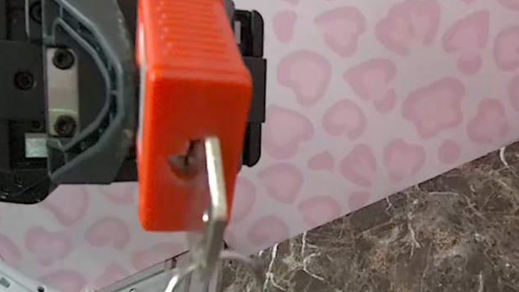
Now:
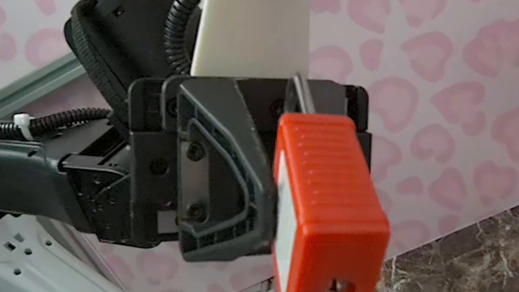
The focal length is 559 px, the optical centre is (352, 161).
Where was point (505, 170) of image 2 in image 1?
[413, 147]
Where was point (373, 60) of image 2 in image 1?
[286, 32]
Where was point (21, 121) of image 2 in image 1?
out of view
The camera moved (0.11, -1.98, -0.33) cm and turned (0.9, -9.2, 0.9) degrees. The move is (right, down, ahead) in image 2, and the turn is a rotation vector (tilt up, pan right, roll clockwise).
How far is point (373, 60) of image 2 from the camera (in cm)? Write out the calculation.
In image 1: (286, 32)
Lens distortion: small, but non-square pixels can throw off triangulation
Depth by eye: about 71.7 cm
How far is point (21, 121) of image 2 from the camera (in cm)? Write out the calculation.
In image 1: out of view, so can't triangulate
Depth by eye: about 37.7 cm
